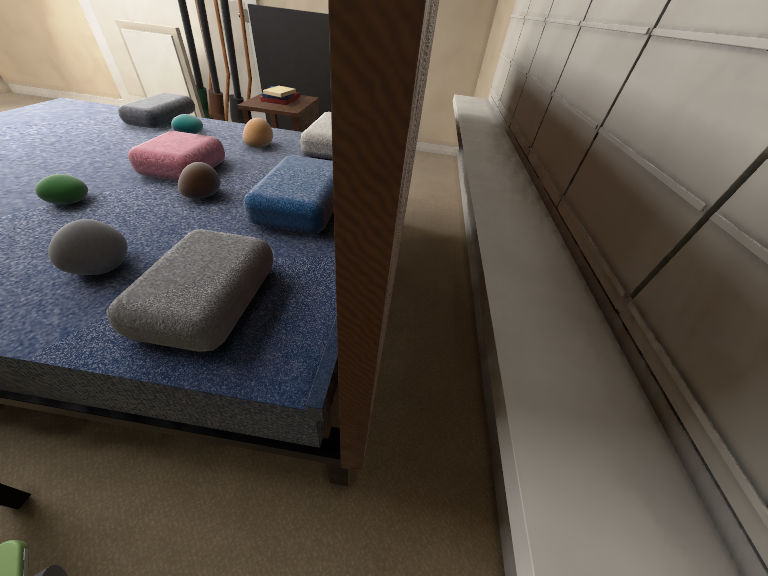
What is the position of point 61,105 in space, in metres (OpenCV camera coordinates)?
(-2.165, -1.225, 2.012)

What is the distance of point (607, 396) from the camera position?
1.716ft

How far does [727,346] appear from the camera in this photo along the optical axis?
0.40 metres

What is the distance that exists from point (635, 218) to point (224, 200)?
4.712 ft

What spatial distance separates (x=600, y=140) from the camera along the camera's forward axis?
75.7 cm

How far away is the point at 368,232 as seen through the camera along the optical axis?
0.965ft

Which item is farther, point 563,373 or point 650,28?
point 650,28

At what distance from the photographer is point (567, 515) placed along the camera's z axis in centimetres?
39.1

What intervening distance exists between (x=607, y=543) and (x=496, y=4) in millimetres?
3817

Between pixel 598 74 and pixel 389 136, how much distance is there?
0.94 meters

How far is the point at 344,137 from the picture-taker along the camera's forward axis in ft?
0.78

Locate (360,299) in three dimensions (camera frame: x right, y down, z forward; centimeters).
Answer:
(-2.8, 1.4, 36.0)

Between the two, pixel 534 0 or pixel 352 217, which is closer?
pixel 352 217

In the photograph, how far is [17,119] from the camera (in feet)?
5.82

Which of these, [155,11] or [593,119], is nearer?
[593,119]

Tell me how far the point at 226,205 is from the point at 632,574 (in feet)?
5.02

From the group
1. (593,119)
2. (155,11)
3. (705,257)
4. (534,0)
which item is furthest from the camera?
(155,11)

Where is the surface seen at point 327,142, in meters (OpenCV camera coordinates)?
(-0.314, -0.809, 1.667)

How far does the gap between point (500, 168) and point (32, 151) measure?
7.438ft

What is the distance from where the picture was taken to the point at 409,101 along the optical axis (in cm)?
21.4

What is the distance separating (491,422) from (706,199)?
3.492 feet

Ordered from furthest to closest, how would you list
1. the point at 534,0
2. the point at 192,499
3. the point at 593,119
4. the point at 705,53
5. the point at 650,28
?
1. the point at 534,0
2. the point at 192,499
3. the point at 593,119
4. the point at 650,28
5. the point at 705,53

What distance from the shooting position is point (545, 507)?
395mm
